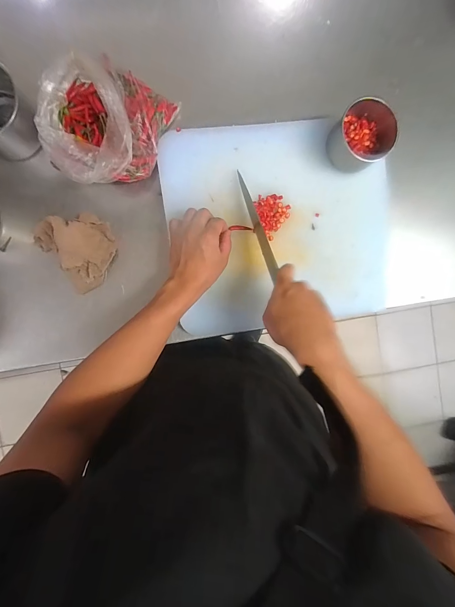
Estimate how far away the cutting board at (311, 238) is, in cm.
51.3
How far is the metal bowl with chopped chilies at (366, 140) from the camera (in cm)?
47.5
